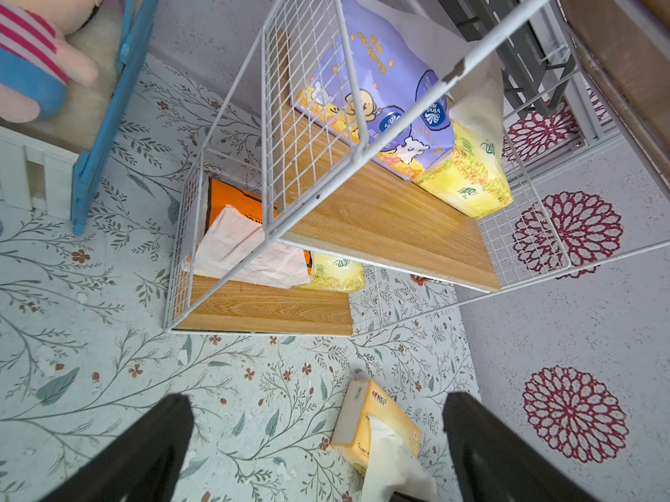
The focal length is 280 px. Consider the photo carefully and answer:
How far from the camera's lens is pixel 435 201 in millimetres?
304

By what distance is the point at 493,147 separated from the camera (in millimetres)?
291

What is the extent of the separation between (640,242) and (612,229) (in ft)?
0.17

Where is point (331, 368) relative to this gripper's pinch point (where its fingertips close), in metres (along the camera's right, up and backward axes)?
(-0.004, -0.125, -0.351)

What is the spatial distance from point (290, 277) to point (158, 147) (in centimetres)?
25.8

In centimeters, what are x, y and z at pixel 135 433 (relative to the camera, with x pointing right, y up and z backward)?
(-5.2, -4.4, -7.1)

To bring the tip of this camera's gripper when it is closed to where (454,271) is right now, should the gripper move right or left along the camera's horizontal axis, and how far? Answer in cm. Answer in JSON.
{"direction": "right", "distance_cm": 11.5}

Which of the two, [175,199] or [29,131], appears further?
[175,199]

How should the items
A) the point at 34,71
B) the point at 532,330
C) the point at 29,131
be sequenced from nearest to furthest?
the point at 34,71
the point at 29,131
the point at 532,330

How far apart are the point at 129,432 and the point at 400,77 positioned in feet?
0.76

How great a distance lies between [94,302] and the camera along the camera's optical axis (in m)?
0.28

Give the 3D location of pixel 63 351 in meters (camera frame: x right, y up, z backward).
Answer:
(-0.255, -0.089, -0.254)

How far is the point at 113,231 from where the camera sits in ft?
1.03

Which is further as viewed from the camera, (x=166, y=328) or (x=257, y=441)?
(x=257, y=441)

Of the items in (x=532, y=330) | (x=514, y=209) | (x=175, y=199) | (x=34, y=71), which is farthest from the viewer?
(x=514, y=209)

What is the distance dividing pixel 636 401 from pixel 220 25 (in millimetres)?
998

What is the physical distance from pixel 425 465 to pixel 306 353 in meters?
0.31

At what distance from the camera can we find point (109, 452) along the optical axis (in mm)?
66

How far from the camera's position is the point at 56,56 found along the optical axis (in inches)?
8.98

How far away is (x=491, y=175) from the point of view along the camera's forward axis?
28.2cm

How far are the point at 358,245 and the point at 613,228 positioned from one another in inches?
29.90

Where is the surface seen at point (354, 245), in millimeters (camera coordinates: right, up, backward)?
(12, 4, -188)

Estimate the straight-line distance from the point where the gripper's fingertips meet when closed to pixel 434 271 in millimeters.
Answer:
177

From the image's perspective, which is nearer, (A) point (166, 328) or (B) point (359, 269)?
(A) point (166, 328)

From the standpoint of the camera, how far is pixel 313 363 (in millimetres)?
428

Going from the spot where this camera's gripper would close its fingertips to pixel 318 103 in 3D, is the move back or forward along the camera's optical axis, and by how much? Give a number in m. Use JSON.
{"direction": "forward", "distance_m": 0.099}

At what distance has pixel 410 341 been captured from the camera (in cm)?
60.7
